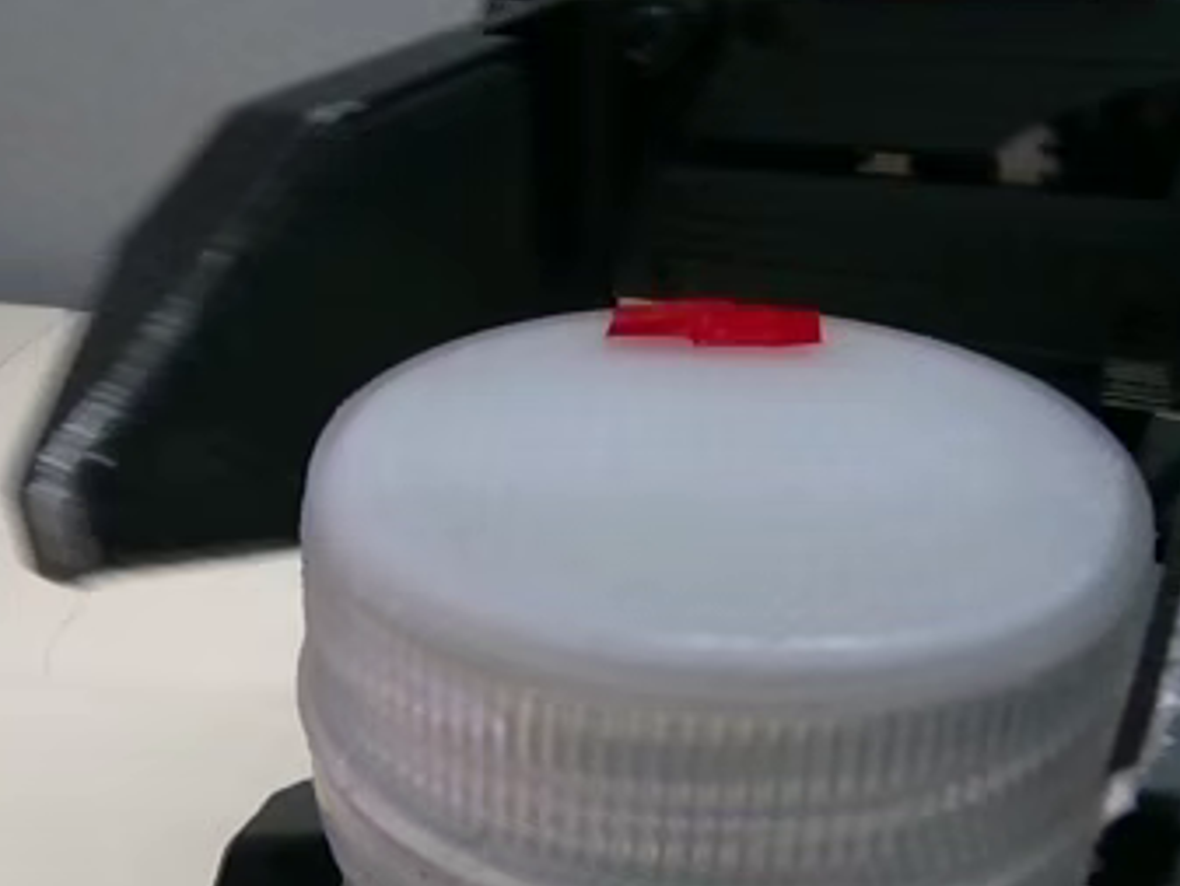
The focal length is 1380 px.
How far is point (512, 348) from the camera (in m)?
0.068
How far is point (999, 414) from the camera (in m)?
0.062
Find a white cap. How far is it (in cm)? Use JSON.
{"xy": [558, 611], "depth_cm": 5.2}
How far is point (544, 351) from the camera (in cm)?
6.8
